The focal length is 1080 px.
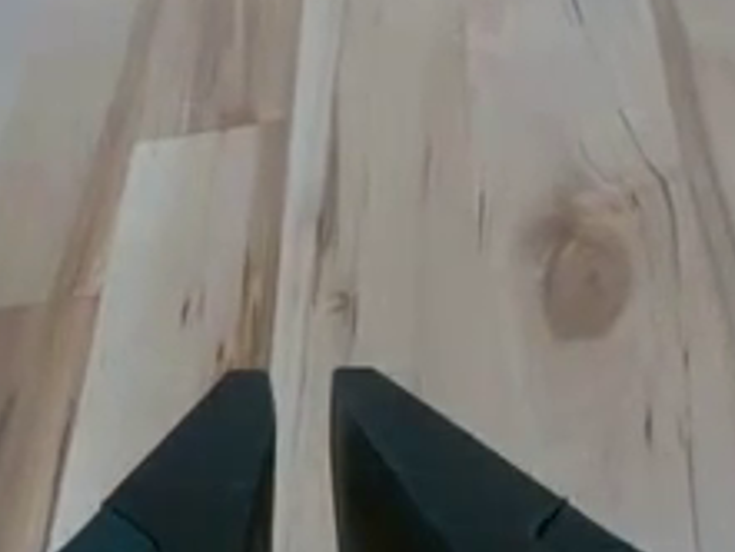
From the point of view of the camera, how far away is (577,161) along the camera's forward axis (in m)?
0.246

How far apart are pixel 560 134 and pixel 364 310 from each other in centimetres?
6.2

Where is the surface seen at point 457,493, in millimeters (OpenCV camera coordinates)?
(6, 15, 79)

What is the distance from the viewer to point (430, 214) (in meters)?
0.246

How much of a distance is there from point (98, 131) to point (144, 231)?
0.044 meters

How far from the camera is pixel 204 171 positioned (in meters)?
0.271

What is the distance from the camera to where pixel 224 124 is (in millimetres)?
280

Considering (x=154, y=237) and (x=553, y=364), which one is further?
(x=154, y=237)

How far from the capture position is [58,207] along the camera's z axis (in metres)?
0.275

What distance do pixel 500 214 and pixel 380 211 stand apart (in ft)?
0.089

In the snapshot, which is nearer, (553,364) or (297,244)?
(553,364)

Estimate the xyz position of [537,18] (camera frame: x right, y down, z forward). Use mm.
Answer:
(41, -65, 276)

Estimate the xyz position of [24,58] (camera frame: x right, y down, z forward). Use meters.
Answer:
(-0.105, -0.067, 0.318)

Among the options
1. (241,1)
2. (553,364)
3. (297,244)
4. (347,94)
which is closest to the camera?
(553,364)

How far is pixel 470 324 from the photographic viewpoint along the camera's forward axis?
0.744 feet

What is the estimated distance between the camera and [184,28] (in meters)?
0.308

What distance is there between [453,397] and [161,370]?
6.5 centimetres

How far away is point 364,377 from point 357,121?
17.0 centimetres

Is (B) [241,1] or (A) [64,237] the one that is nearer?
(A) [64,237]

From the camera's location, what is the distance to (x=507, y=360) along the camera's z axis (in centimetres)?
22.0

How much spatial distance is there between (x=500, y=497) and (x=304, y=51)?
226 mm

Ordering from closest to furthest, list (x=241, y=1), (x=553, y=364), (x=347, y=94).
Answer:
(x=553, y=364) < (x=347, y=94) < (x=241, y=1)

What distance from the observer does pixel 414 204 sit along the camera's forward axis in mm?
249
